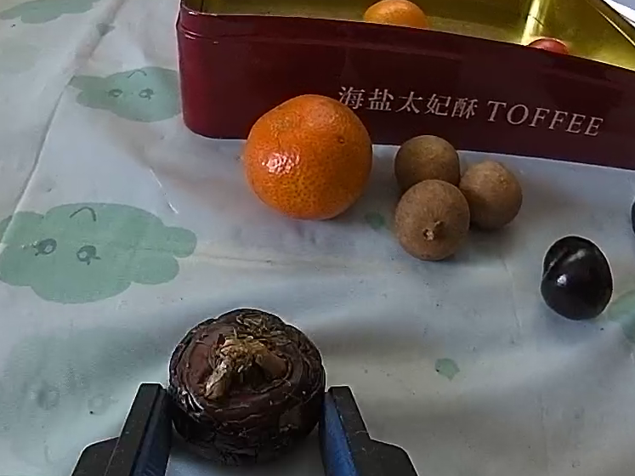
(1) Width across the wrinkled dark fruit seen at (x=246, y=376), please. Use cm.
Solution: 3.5 cm
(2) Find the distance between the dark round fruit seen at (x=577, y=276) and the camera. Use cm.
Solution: 13.6 cm
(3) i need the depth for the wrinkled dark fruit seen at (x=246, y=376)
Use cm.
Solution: 11.0 cm
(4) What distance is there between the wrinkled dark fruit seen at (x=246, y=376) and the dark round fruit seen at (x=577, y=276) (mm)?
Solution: 106 mm
